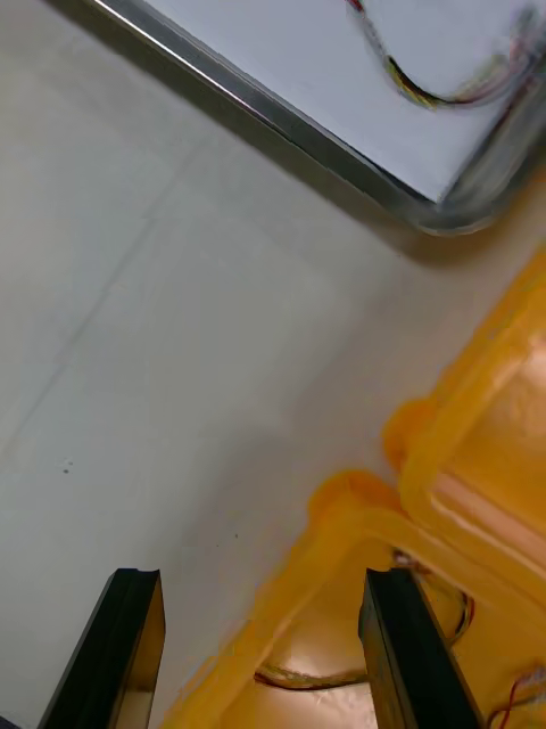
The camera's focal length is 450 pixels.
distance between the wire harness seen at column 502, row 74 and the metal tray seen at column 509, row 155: 4.2 cm
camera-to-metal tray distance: 24.3 cm
